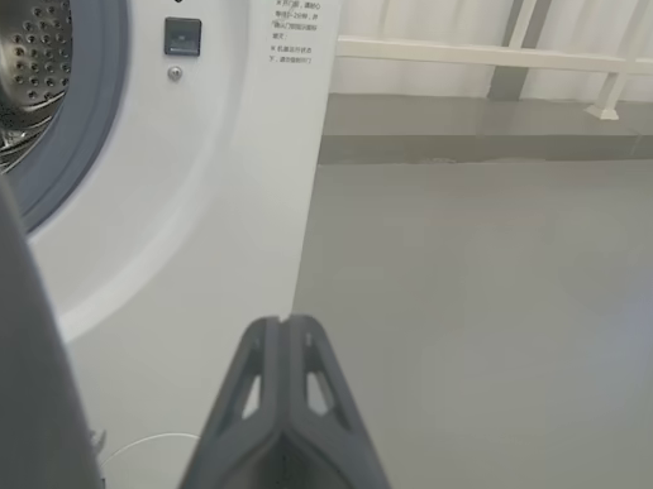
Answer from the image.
* **the spot at (296, 111) z distance from camera (centimeters):** 40
* **direct distance the spot at (134, 399)–the spot at (371, 85) (centimeters):** 119
* **the spot at (296, 111)–the spot at (261, 178) distance (centimeters):** 5
* **the spot at (123, 293) z distance from camera (centimeters):** 42
* **the spot at (594, 286) or the spot at (134, 399) in front:** spot at (134, 399)
* **farthest of the spot at (261, 178) and the spot at (371, 85):** spot at (371, 85)
